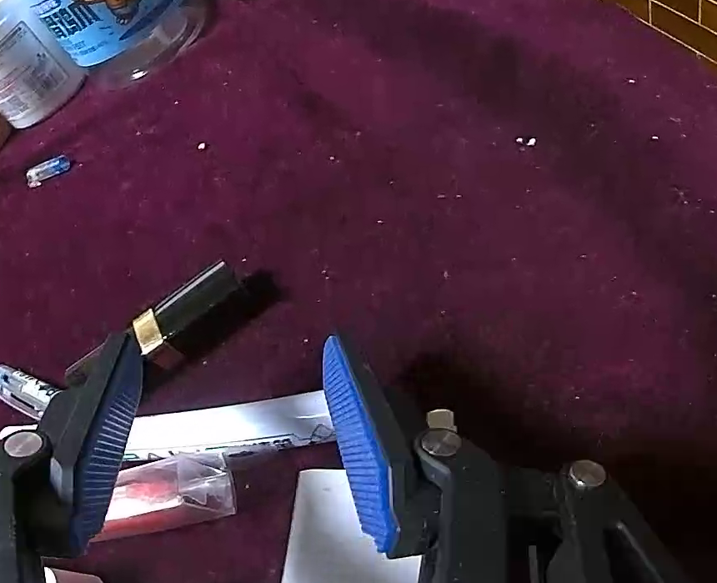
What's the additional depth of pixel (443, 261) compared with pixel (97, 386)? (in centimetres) Approx. 7.0 centimetres
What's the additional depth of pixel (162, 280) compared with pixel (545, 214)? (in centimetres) Approx. 3.8 centimetres
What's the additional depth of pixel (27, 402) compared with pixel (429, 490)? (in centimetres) Approx. 9.4 centimetres
